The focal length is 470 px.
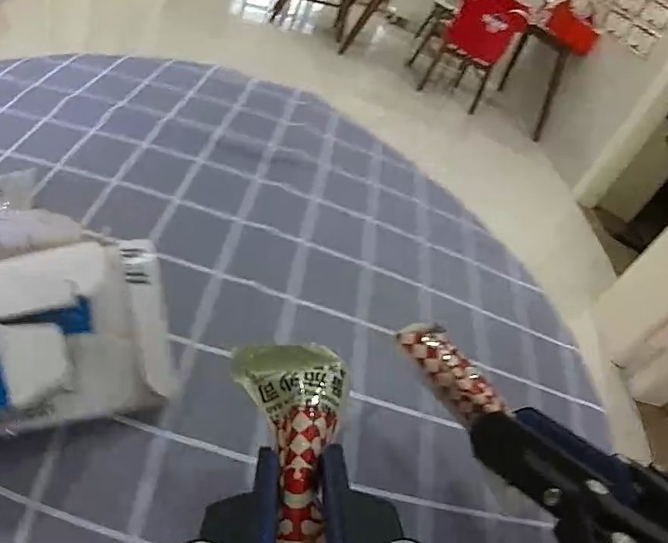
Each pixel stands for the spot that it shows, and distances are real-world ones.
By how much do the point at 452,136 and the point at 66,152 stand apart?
2.337 m

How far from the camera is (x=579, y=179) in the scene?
2.499 m

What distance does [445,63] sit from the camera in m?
3.072

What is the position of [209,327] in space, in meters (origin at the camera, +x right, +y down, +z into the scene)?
(-0.047, 0.021, 0.175)

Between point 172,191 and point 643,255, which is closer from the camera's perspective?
point 172,191

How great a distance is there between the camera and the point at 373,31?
3.228 m

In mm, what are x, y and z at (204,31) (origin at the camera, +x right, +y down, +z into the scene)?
(-643, -1292, 2210)

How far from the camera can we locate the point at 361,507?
0.089 metres

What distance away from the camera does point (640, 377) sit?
148.7 cm

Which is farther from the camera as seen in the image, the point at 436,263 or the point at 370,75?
the point at 370,75

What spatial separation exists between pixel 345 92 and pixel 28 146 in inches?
84.40

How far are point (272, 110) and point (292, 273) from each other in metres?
0.150

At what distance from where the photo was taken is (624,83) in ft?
7.232

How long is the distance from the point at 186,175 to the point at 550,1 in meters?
3.431

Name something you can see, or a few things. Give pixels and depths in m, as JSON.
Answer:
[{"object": "grey checked cloth", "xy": [154, 135], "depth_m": 0.247}]

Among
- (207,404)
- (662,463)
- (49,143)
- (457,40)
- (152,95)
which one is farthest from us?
(457,40)

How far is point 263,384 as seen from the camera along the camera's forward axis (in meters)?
0.131

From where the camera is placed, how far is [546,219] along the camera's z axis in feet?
7.016
